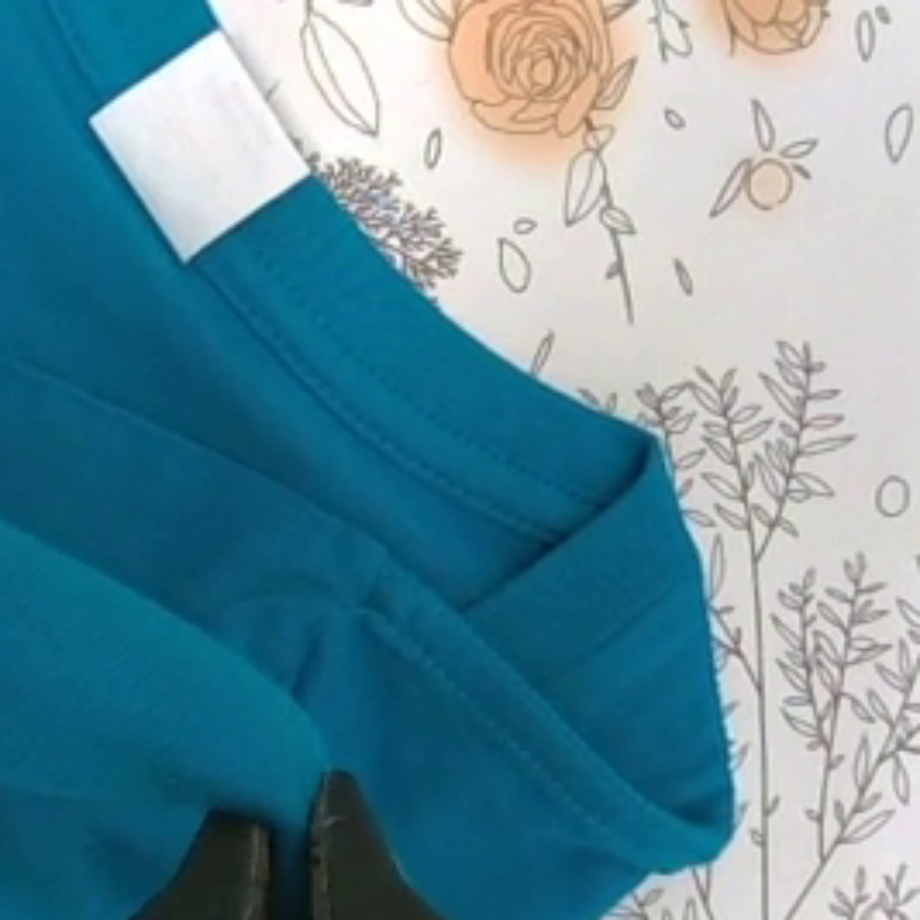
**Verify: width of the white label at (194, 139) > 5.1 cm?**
nope

